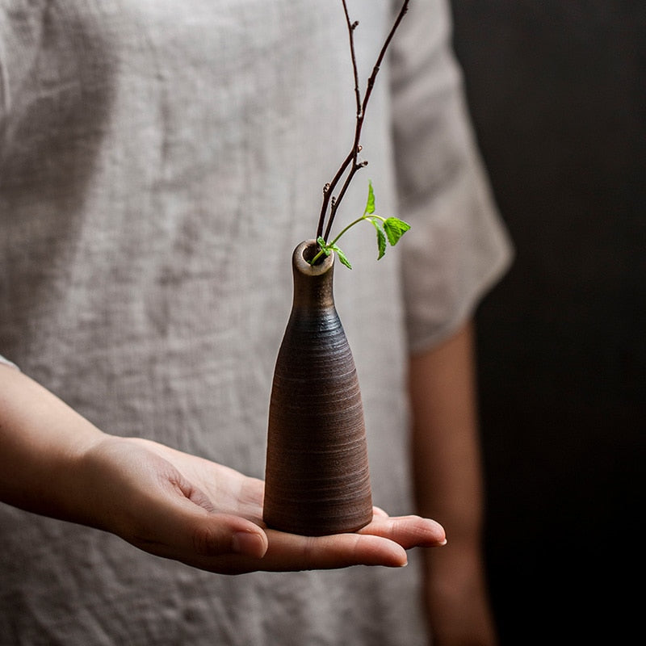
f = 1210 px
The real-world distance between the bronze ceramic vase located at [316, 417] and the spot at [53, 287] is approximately 22 centimetres.
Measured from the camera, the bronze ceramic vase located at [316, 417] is 54 centimetres away.
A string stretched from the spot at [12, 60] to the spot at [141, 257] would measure 14 centimetres.
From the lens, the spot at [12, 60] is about 63 centimetres away.
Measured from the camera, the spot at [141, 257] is 72 centimetres away.
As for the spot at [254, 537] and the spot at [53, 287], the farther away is the spot at [53, 287].
